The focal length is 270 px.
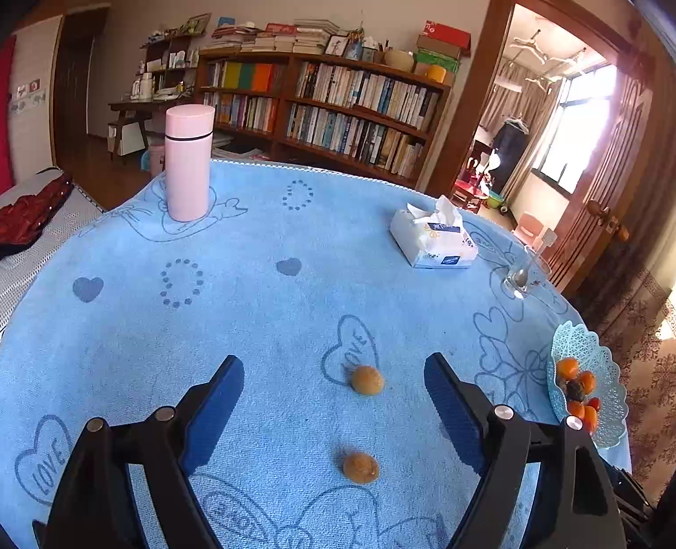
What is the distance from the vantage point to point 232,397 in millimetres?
95

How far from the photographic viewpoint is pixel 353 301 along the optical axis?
0.305 metres

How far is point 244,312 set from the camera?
0.833 feet

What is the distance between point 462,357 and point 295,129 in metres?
1.490

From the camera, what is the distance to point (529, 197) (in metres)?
3.297

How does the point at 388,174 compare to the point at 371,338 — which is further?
the point at 388,174

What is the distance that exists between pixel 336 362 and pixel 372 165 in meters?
1.256

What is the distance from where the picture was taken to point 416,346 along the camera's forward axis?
283 millimetres

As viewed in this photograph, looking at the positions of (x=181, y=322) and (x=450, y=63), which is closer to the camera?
(x=181, y=322)

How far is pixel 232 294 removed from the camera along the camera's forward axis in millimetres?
263

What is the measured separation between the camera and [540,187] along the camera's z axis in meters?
3.043

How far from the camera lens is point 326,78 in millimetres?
1159

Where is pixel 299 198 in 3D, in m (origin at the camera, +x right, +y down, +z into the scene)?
(-0.062, -0.124, 0.431)

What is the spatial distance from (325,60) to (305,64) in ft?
0.482

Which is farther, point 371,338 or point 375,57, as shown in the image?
point 375,57

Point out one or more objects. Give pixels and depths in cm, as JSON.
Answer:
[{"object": "bookshelf", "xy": [337, 107], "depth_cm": 120.1}, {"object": "pink flask", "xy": [188, 163], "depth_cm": 28.6}, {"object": "blue towel-cloth", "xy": [270, 302], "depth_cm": 27.2}]

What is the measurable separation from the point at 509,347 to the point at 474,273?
0.150 m

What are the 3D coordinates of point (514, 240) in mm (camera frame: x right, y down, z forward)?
(414, -83, 543)
